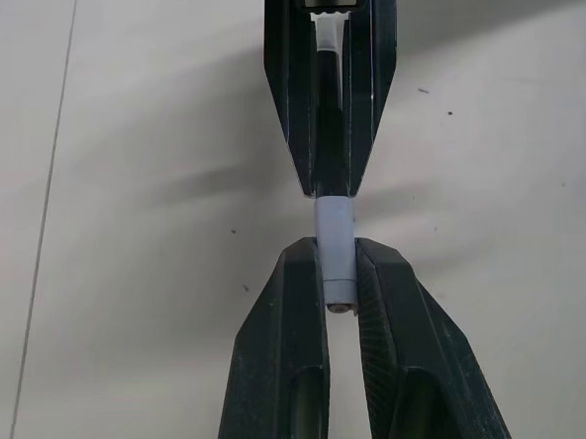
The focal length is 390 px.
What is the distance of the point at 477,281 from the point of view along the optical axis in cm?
15.6

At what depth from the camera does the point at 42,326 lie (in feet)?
0.612

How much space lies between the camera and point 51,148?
0.783 feet

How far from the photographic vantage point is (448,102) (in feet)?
0.645

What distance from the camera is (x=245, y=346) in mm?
66

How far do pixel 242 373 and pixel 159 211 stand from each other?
154mm

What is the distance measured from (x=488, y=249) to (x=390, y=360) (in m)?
0.119

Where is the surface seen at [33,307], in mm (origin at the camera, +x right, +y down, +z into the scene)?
(-128, 43, 192)

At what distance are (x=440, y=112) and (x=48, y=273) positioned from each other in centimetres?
21.6

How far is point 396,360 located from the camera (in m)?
0.061

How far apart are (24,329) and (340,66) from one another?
0.622ft

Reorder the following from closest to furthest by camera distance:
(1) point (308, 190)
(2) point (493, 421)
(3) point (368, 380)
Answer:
1. (2) point (493, 421)
2. (3) point (368, 380)
3. (1) point (308, 190)

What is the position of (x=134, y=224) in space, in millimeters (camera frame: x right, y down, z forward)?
(-81, 3, 200)

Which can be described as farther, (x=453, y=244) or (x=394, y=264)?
(x=453, y=244)

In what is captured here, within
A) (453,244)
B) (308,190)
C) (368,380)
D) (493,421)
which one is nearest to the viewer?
(493,421)

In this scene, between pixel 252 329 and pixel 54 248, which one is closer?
pixel 252 329

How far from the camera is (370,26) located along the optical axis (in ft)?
0.339

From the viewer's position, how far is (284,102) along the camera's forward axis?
0.107 metres

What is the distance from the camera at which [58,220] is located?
21.2 cm

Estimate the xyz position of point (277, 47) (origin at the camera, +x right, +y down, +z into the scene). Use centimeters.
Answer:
(-0.4, -4.7, 10.6)

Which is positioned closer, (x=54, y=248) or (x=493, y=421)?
(x=493, y=421)

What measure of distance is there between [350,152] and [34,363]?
176 millimetres

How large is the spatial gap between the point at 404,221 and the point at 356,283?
0.296 feet
